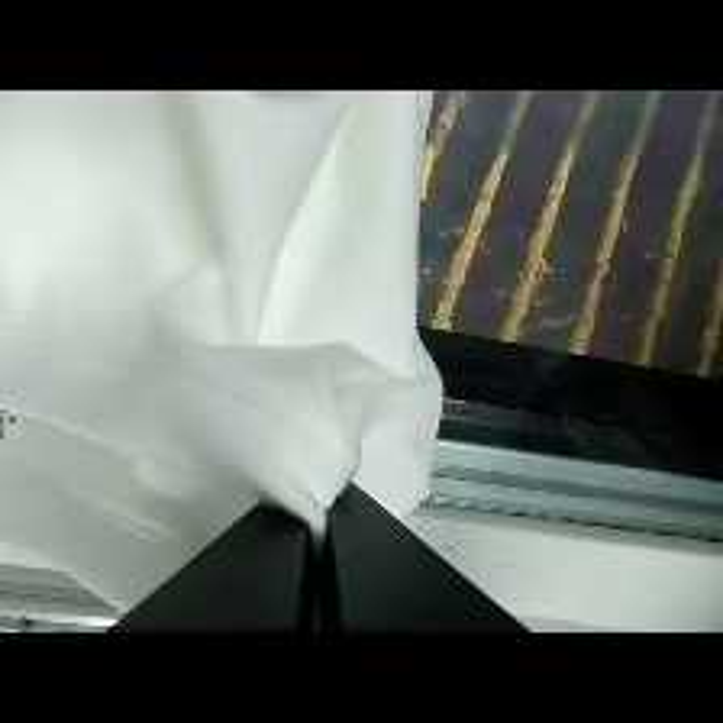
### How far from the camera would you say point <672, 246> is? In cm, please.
Approximately 35.2 centimeters.

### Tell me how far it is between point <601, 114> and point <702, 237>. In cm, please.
Approximately 7.9 centimeters.

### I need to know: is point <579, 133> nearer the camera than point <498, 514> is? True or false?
True.

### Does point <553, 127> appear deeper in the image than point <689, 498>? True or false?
False.

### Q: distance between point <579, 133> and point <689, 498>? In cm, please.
Approximately 22.2 centimeters.

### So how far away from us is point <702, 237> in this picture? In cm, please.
Approximately 35.1 centimeters.

